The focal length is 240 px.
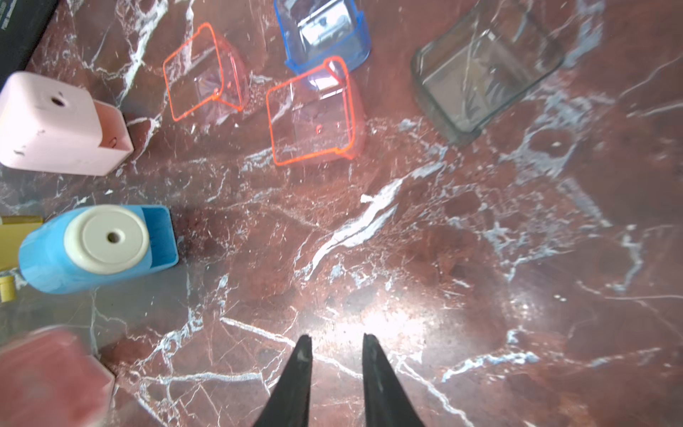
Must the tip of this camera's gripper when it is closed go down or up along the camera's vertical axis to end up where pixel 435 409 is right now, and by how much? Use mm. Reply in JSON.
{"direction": "down", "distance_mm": 74}

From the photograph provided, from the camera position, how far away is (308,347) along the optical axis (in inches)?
3.39

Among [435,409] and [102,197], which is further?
[102,197]

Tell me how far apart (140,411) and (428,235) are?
1.152 ft

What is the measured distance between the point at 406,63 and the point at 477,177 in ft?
0.282

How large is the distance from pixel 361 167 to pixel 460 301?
0.348 ft

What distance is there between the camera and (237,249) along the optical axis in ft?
0.705

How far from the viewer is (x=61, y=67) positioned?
0.306 metres

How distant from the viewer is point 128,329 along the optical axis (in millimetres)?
268

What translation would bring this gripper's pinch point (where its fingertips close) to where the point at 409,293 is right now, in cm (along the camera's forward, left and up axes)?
(7.1, -5.0, -0.3)

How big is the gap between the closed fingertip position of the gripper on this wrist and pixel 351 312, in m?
0.088

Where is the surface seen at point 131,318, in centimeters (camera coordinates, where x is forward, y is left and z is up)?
(26.6, 22.7, -11.3)

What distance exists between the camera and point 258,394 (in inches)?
8.26

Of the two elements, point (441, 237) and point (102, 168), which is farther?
point (102, 168)

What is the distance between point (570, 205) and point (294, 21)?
22.4cm

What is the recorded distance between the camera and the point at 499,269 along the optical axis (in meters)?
0.147

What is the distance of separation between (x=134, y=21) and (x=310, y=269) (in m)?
0.312

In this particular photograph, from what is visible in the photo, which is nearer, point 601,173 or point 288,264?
point 601,173

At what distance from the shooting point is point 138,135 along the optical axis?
10.16 inches

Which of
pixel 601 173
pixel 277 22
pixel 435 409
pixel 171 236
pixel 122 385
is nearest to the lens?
pixel 601 173

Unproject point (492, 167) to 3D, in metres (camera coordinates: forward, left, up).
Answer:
(0.148, -0.097, 0.025)

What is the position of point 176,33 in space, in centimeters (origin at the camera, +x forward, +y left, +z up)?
(23.7, 15.8, 16.3)

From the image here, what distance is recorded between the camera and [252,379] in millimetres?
212

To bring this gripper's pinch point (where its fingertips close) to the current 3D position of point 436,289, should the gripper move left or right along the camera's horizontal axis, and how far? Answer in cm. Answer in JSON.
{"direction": "right", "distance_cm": 6.7}

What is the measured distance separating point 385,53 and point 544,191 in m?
0.131

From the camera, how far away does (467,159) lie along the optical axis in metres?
0.152

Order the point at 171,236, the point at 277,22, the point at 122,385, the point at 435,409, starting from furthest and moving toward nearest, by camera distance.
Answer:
1. the point at 122,385
2. the point at 171,236
3. the point at 277,22
4. the point at 435,409
